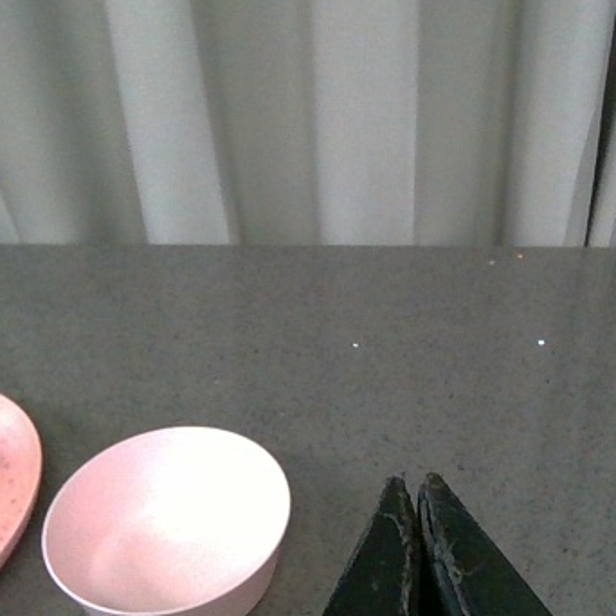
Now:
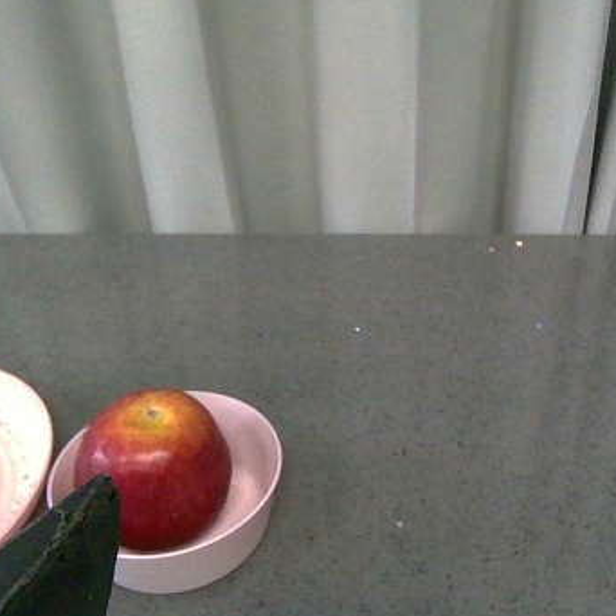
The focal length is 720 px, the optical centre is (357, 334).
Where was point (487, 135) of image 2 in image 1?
[488, 146]
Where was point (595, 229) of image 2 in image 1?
[597, 241]
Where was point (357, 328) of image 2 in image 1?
[355, 344]
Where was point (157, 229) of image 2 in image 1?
[152, 239]
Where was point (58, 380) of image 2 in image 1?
[49, 398]
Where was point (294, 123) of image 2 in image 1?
[292, 132]
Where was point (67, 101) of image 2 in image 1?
[61, 110]
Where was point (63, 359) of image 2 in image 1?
[55, 375]
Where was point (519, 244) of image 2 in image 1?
[520, 256]
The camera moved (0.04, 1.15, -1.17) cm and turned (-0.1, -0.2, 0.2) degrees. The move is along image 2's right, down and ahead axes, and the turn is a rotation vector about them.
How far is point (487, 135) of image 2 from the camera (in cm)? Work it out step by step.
Same point in image 1: (488, 146)
Lens distortion: small
Corrected for the turn = (488, 146) rotated by (0.1, 0.2, -0.2) degrees = (490, 144)
Parallax in y = 144 - 135 = 9 px, too small to triangulate
Depth by eye ~ 67.4 cm
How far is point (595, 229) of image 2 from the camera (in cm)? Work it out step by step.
Same point in image 1: (597, 241)
Lens distortion: small
Corrected for the turn = (597, 241) rotated by (0.1, 0.2, -0.2) degrees = (600, 239)
Parallax in y = 239 - 229 = 10 px
Pixels from centre = 239 - 334 = -95 px
Depth = (focal length * move down - pixels from centre * move ahead) / parallax = (720 * 1.15 - (-95) * (-1.17)) / 10 = (828 - 111.15) / 10 = 716.85 / 10 = 71.7 cm
